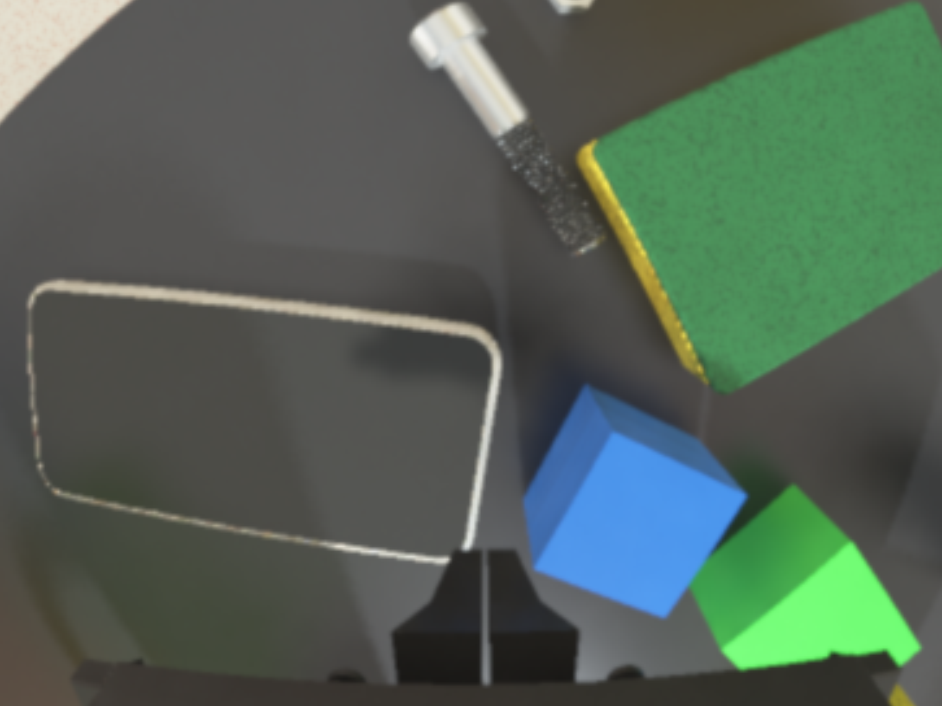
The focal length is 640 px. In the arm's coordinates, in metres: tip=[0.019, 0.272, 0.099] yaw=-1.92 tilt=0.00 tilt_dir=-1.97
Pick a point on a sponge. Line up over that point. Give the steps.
Sponge: at (797, 193)
Going straight down, the gripper lands at: (482, 436)
Gap right in the picture ~ 0.081 m
Gap up in the picture ~ 0.074 m
Picture right, in the arm's axes = (cos(yaw), sin(yaw)) = (cos(-1.92), sin(-1.92)) = (-0.342, -0.940)
Picture up, in the arm's axes = (-sin(yaw), cos(yaw)) = (0.940, -0.342)
Move = gap right * picture right + gap up * picture up = 0.081 * (-0.342, -0.940) + 0.074 * (0.940, -0.342) = (0.042, -0.101) m
New position = tip + move = (0.019, 0.272) + (0.042, -0.101) = (0.061, 0.171) m
Distance to move = sqrt(0.042**2 + (-0.101)**2) = 0.109 m
Already lined up (within 0.02 m)? 0.109 >= 0.02, so no
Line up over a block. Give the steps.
Block: at (626, 504)
Going straight down, the gripper lands at: (482, 436)
Gap right in the picture ~ 0.036 m
Gap up in the picture ~ -0.006 m
Picture right, in the arm's axes = (cos(yaw), sin(yaw)) = (cos(-1.92), sin(-1.92)) = (-0.342, -0.940)
Picture up, in the arm's axes = (-sin(yaw), cos(yaw)) = (0.940, -0.342)
Move = gap right * picture right + gap up * picture up = 0.036 * (-0.342, -0.940) + (-0.006) * (0.940, -0.342) = (-0.018, -0.032) m
New position = tip + move = (0.019, 0.272) + (-0.018, -0.032) = (0.001, 0.240) m
Distance to move = sqrt((-0.018)**2 + (-0.032)**2) = 0.037 m
Already lined up (within 0.02 m)? 0.037 >= 0.02, so no
